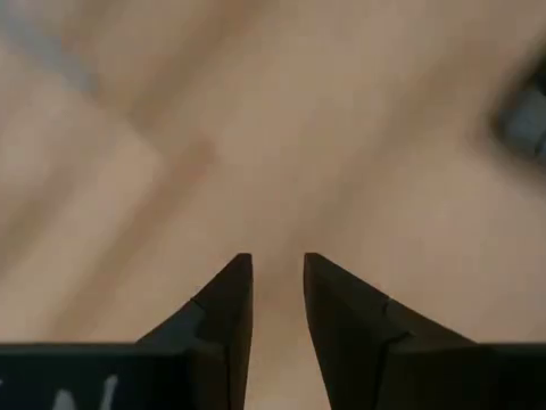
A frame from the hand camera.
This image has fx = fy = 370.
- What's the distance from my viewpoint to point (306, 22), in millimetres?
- 233 mm
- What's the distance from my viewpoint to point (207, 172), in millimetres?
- 226 mm
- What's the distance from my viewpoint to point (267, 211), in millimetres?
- 217 mm
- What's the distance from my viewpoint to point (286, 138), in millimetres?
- 222 mm
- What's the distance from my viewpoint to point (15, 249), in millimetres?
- 237 mm
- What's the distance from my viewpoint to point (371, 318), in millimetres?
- 67 mm
